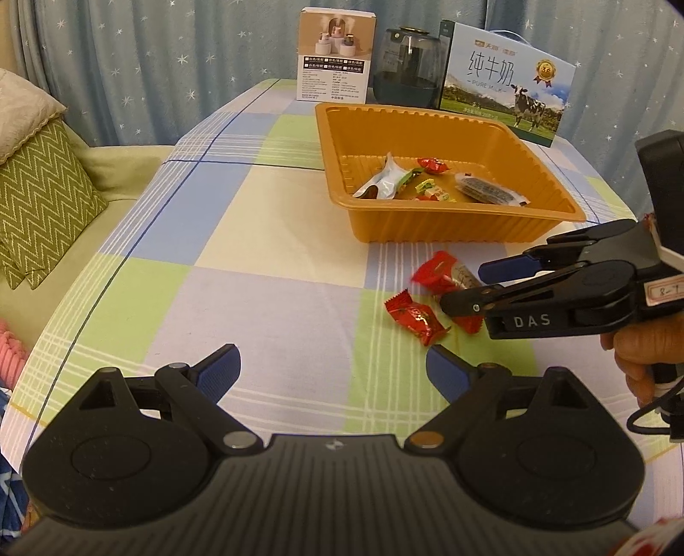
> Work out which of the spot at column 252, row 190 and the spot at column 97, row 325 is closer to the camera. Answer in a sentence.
In the comparison between the spot at column 252, row 190 and the spot at column 97, row 325, the closer to the camera is the spot at column 97, row 325.
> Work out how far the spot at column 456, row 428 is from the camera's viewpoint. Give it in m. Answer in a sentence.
Measured from the camera, the spot at column 456, row 428 is 0.063 m away.
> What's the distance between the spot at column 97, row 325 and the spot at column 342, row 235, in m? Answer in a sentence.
distance from the spot at column 97, row 325 to the spot at column 342, row 235 is roughly 0.234 m
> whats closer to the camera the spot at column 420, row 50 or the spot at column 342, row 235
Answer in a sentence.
For the spot at column 420, row 50 versus the spot at column 342, row 235, closer to the camera is the spot at column 342, row 235.
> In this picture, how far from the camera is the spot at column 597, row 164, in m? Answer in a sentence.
The depth of the spot at column 597, row 164 is 0.701 m.
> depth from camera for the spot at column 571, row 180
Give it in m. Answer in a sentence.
Looking through the camera, the spot at column 571, row 180 is about 0.444 m away.
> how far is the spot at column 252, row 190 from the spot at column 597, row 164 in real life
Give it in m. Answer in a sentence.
The estimated distance from the spot at column 252, row 190 to the spot at column 597, row 164 is 1.009 m.
